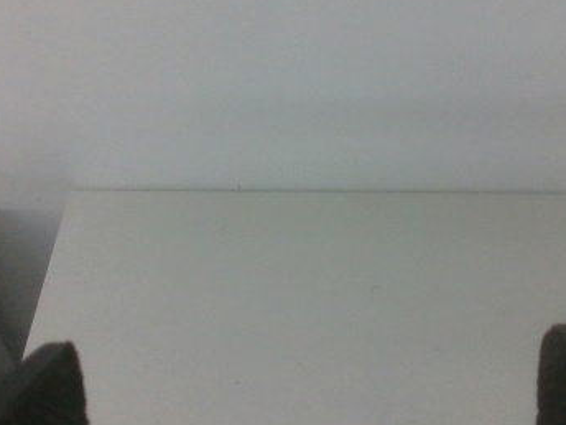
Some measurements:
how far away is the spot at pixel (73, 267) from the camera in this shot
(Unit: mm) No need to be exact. It's about 681 mm away.
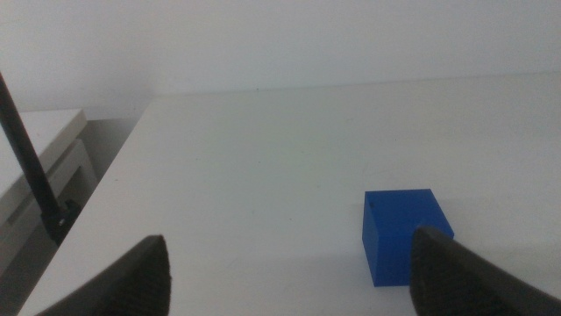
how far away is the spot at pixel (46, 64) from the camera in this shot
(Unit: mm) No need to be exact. It's about 619 mm away.
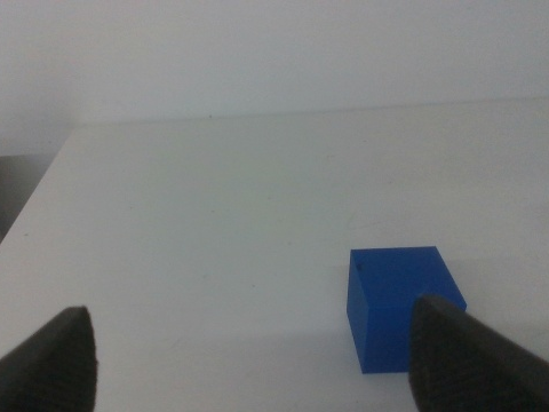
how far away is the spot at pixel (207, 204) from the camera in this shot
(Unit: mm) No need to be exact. It's about 467 mm away.
